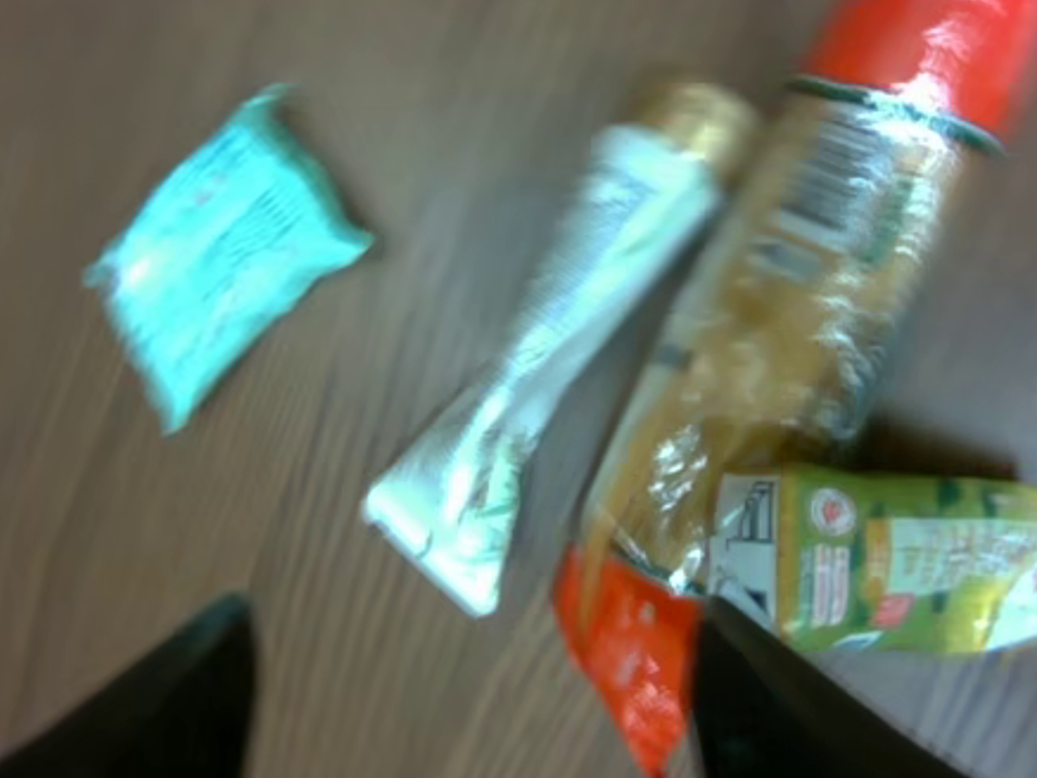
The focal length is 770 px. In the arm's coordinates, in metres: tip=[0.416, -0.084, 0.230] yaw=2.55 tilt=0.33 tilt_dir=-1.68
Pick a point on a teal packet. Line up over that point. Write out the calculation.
Teal packet: at (243, 231)
Where the gripper would land: (557, 378)
Error right in the picture ≈ -0.130 m
Error up in the picture ≈ 0.055 m
Picture right, in the arm's axes = (cos(yaw), sin(yaw)) = (cos(2.55), sin(2.55)) = (-0.830, 0.558)
Picture up, in the arm's axes = (-sin(yaw), cos(yaw)) = (-0.558, -0.830)
Move = error right × picture right + error up × picture up = -0.130 × (-0.830, 0.558) + 0.055 × (-0.558, -0.830) = (0.077, -0.118) m
Goal = tip + move = (0.416, -0.084) + (0.077, -0.118) = (0.493, -0.202) m
Length of the move = √(0.077² + (-0.118)²) = 0.141 m
Lined up before the move (within 0.02 m)? 0.141 ≥ 0.02, so no
